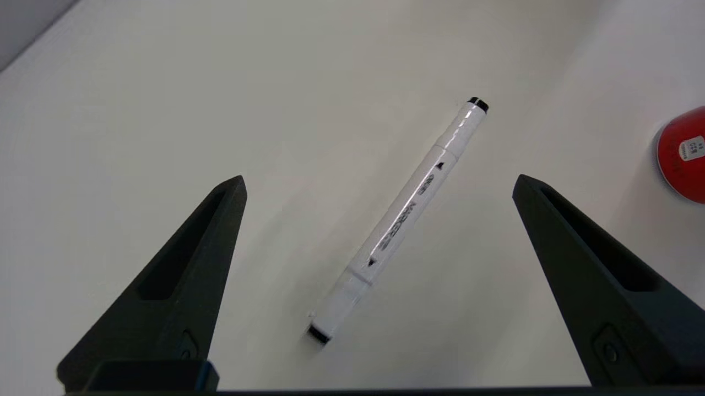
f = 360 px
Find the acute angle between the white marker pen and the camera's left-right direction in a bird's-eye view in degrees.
54
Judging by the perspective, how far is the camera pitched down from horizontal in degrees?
80
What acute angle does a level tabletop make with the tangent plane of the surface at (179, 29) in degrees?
0
